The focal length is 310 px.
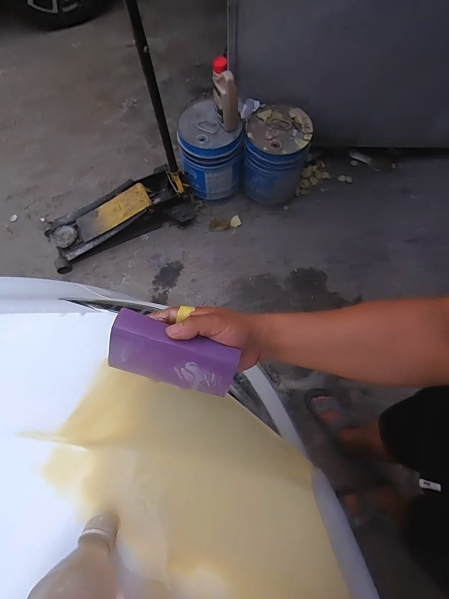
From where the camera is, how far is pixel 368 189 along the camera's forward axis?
1.578 meters

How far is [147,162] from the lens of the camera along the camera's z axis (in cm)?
159.8

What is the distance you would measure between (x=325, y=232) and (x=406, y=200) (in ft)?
1.468

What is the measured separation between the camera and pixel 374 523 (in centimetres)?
95.8

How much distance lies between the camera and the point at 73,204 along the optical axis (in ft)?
4.757

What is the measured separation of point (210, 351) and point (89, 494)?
199 millimetres

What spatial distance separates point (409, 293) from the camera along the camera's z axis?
4.492 feet

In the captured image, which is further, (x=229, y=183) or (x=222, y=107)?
(x=229, y=183)

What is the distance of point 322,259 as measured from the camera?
4.657 ft

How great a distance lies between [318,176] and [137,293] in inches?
41.39

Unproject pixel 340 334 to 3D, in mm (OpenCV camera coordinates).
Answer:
(128, 39, 340)

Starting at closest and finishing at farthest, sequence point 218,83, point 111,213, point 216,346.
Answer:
point 216,346
point 218,83
point 111,213

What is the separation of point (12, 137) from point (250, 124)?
127.4cm

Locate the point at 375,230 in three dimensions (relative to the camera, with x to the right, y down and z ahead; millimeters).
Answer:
(722, -332, 1473)

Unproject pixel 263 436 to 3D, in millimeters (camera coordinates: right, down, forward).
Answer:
(54, 190, 426)

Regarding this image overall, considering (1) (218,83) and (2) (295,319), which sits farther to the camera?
(1) (218,83)

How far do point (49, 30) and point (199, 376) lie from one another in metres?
2.505

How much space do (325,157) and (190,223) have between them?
756mm

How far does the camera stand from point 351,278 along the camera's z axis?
4.572 feet

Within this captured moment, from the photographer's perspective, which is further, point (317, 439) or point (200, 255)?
point (200, 255)

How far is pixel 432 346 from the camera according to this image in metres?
0.306

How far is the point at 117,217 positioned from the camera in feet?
4.323

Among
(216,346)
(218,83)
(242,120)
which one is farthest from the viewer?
(242,120)
